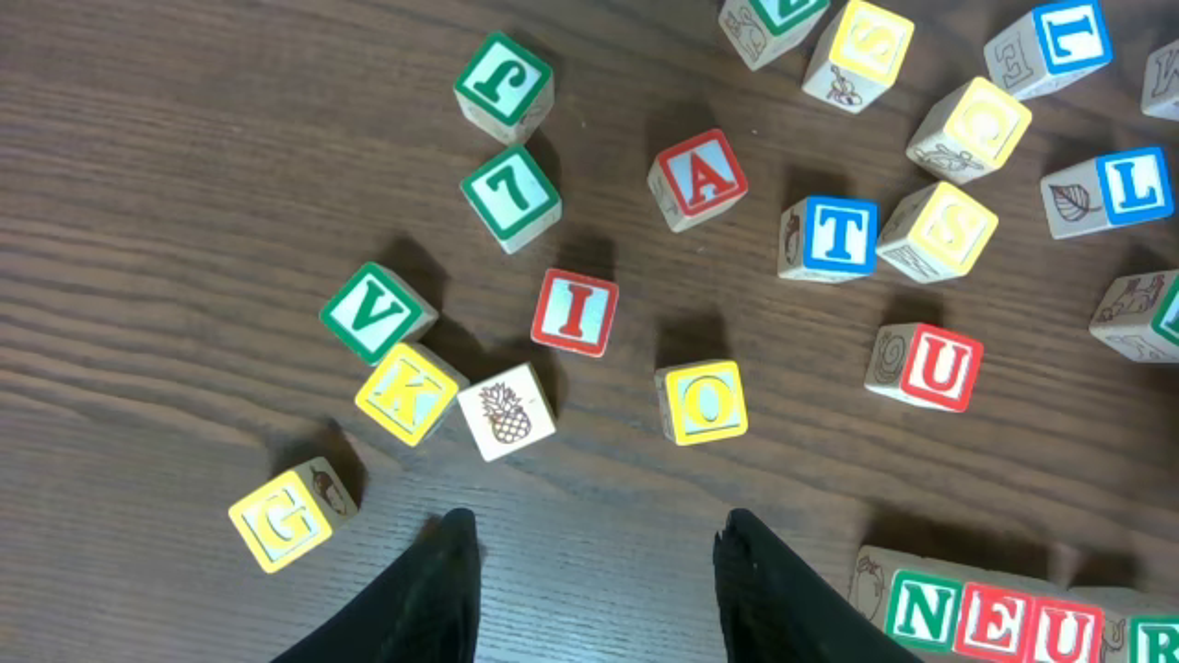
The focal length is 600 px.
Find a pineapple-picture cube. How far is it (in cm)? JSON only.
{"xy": [507, 409], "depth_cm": 23.3}
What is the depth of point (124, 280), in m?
0.26
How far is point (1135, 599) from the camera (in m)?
0.26
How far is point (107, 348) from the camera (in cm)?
25.6
